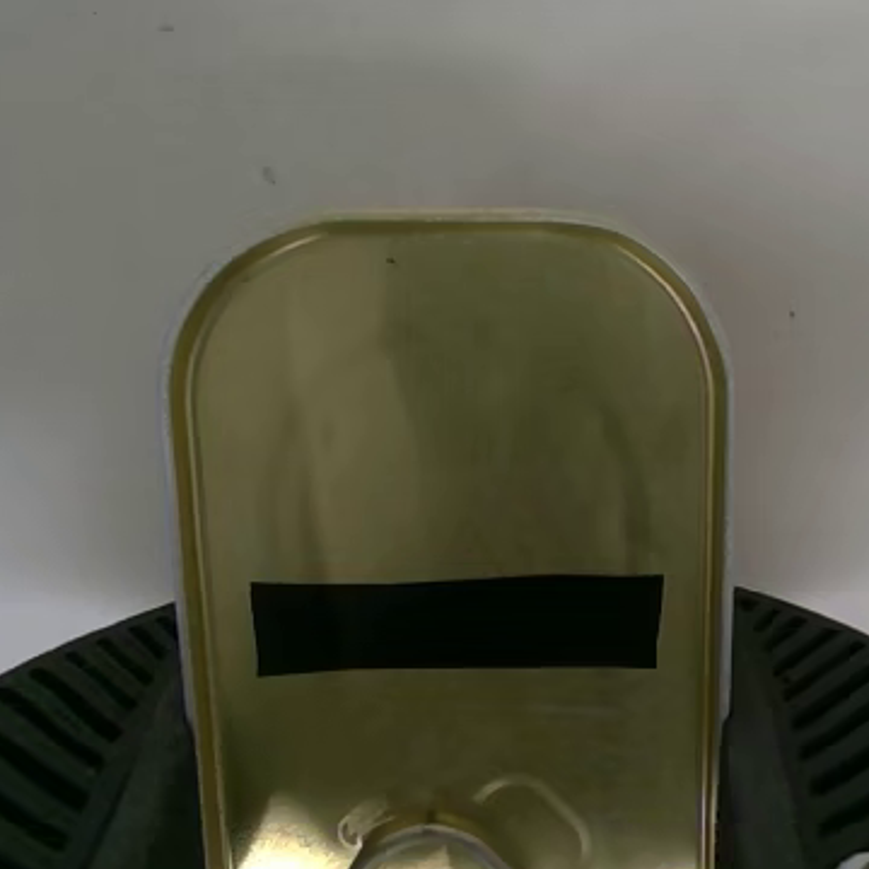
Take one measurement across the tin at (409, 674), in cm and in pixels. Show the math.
Actual size ≈ 5.6 cm
Edge pixels: (187, 680), (728, 667)
Size in the image = √((728 - 187)² + (680 - 667)²) = 541 px
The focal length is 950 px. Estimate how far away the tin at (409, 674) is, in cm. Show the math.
Depth = focal length × actual size / size in the image = 950 × 5.6 / 541 = 9.8 cm
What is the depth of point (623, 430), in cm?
8.9
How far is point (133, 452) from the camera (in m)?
0.14
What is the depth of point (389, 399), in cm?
8.8
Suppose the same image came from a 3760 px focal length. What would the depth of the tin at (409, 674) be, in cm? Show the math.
Depth = focal length × actual size / size in the image = 3760 × 5.6 / 541 = 38.9 cm
